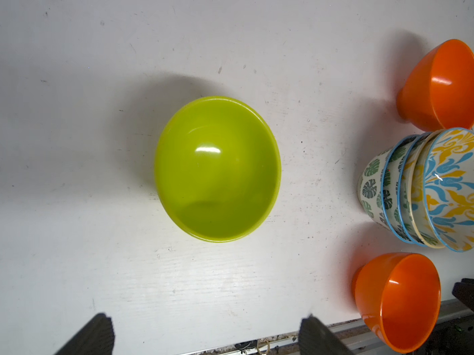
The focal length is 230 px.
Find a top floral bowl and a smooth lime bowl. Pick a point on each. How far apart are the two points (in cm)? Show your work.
Top floral bowl: pixel (458, 171), depth ≈ 26.7 cm
Smooth lime bowl: pixel (217, 167), depth ≈ 23.0 cm
Difference in the image plane ≈ 28.6 cm
Depth difference = 26.7 - 23.0 = 3.7 cm
Straight-line distance = √(difference in the image plane² + depth difference²) = √(28.6² + 3.7²) = 28.8 cm
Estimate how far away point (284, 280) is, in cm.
27.8
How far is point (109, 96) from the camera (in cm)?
20.9
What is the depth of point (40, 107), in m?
0.192
